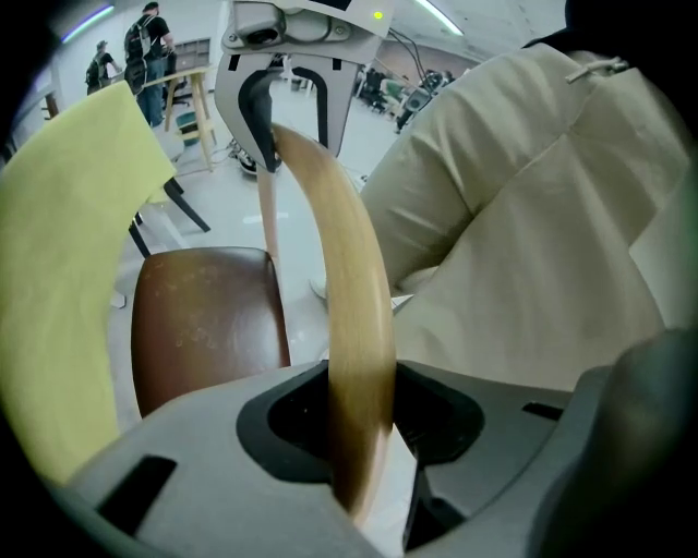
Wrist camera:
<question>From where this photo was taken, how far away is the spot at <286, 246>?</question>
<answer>0.89 m</answer>
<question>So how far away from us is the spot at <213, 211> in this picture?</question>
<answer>0.78 m</answer>
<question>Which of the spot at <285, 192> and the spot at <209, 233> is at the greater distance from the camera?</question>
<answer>The spot at <285, 192></answer>
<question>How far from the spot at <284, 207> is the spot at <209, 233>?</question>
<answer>0.48 m</answer>
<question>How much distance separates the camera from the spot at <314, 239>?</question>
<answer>0.96 m</answer>
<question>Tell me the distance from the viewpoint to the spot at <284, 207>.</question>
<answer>0.98 m</answer>
